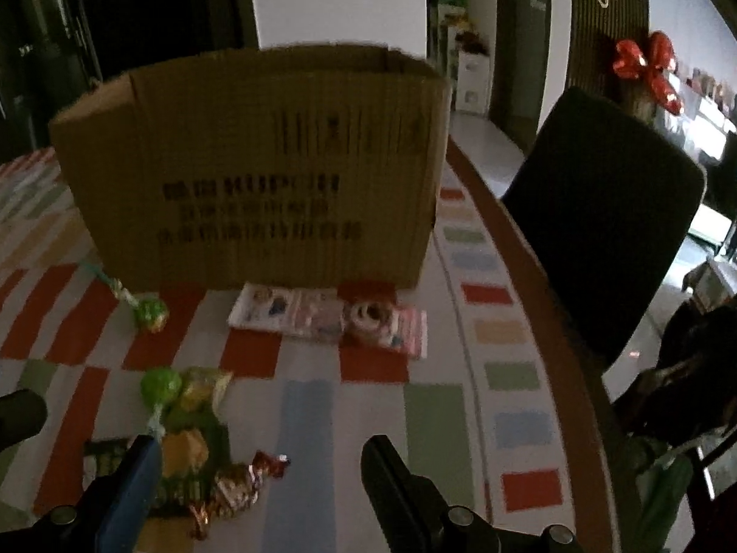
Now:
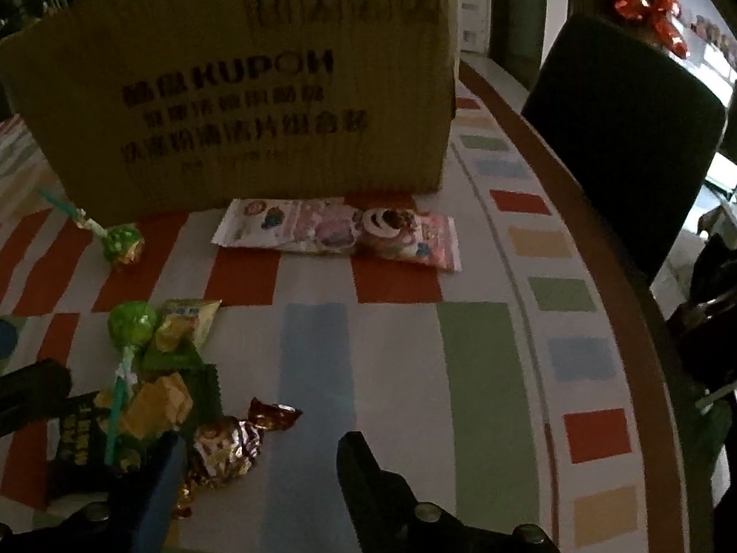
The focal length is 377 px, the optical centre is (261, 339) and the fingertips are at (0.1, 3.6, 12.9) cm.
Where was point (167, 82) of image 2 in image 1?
[202, 186]
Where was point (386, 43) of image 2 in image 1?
[383, 171]
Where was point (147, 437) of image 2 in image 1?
[172, 476]
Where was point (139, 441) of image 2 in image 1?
[166, 480]
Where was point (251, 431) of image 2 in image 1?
[256, 473]
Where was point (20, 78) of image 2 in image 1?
[72, 156]
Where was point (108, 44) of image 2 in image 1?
[155, 146]
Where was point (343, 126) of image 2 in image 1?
[342, 234]
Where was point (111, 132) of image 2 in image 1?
[149, 218]
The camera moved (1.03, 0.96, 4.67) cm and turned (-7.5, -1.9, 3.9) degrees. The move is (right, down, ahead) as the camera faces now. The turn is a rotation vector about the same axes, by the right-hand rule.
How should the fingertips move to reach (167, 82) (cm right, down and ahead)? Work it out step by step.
In image 1: (202, 186)
Lens distortion: too large to triangulate
Depth by eye ≈ 14.4 cm
Right of the camera ≈ -4.5 cm
Down from the camera ≈ -12.2 cm
From the fingertips = (right, down, depth) − fingertips = (-4.5, -12.2, 14.4) − (0.1, 3.6, 12.9) = (-4.6, -15.8, 1.5) cm
Would the fingertips close on that exact spot? no
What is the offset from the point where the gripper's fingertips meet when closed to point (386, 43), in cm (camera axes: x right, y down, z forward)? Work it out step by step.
In image 1: (383, 171)
Lens distortion: too large to triangulate
Depth by eye ≈ 11.9 cm
Right of the camera ≈ 5.4 cm
Down from the camera ≈ -12.9 cm
From the fingertips = (right, down, depth) − fingertips = (5.4, -12.9, 11.9) − (0.1, 3.6, 12.9) = (5.3, -16.5, -1.0) cm
Would the fingertips close on that exact spot? no
